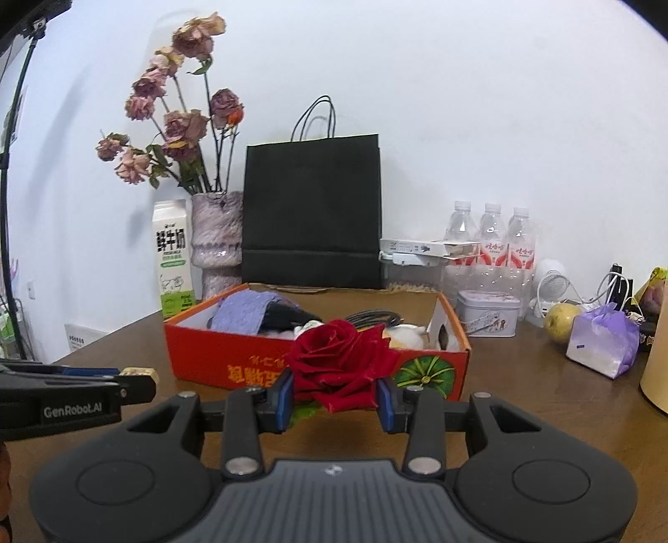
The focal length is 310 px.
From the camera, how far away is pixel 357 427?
0.868 feet

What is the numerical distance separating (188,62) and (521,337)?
0.998m

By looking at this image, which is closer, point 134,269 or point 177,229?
point 177,229

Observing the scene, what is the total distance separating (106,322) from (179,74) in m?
0.813

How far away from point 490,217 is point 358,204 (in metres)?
0.265

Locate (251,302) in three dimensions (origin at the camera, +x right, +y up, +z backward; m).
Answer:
(-0.103, -0.002, -0.374)

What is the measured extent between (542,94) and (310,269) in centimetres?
63.5

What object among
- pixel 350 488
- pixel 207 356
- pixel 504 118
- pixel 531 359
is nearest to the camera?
pixel 350 488

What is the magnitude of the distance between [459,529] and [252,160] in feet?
1.928

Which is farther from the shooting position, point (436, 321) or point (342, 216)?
point (342, 216)

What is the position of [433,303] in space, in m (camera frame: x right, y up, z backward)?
(0.154, -0.003, -0.471)

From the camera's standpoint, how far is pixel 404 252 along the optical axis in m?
0.503

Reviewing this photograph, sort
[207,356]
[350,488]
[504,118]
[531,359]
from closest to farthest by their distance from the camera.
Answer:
1. [350,488]
2. [207,356]
3. [531,359]
4. [504,118]

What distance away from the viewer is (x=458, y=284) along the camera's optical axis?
54.6 centimetres

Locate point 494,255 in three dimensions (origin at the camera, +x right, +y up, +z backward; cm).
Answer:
(29.6, 8.4, -51.8)

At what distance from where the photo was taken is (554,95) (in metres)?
0.435

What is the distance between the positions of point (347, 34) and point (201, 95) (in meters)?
0.383

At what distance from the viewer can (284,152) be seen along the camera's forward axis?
0.502m

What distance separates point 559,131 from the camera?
459 millimetres

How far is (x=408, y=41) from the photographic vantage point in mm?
477

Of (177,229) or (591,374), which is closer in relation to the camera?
(591,374)

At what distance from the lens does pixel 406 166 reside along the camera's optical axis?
0.561 m

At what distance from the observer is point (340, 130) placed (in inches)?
22.33
